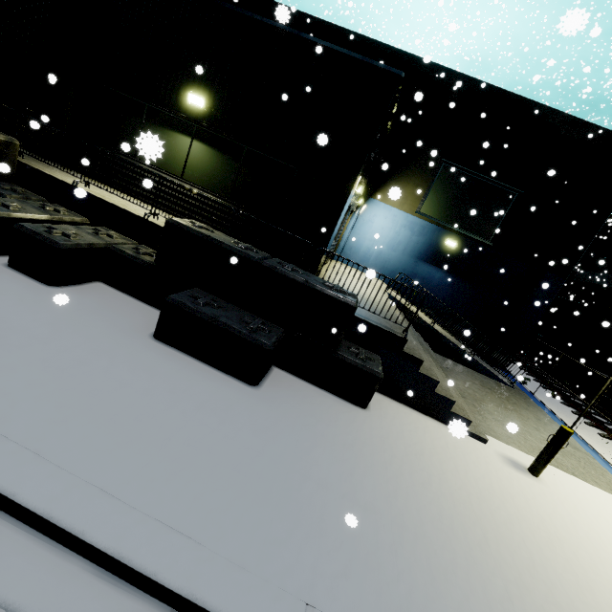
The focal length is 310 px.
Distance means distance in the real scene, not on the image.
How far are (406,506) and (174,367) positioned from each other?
3.79 m

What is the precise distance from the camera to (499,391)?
11.3 m

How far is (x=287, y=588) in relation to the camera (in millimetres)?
2578

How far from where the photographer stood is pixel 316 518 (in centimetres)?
329

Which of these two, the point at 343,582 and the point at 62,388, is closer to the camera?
the point at 343,582

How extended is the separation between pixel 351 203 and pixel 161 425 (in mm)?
9992

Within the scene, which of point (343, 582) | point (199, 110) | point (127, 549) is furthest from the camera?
point (199, 110)

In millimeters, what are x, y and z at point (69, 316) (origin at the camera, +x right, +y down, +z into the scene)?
(-3707, 172, 4793)

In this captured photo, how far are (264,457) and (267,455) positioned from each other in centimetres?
6

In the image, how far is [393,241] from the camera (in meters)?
15.5

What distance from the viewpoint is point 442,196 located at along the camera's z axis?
48.7 feet

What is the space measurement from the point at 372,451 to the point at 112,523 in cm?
351

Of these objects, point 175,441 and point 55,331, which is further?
point 55,331

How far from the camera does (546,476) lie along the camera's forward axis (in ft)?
20.9

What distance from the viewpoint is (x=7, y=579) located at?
212 cm

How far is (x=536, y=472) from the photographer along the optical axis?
20.1 ft

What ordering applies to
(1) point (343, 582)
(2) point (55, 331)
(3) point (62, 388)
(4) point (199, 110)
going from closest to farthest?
(1) point (343, 582) → (3) point (62, 388) → (2) point (55, 331) → (4) point (199, 110)

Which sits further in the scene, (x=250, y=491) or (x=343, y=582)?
(x=250, y=491)

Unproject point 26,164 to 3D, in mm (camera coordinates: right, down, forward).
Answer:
(-6566, -3311, 7184)

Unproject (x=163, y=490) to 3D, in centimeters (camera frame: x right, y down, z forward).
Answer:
(-136, 176, 292)

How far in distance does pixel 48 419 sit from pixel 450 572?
458 cm

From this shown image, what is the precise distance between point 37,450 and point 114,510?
943 millimetres

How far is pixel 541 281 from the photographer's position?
14273mm
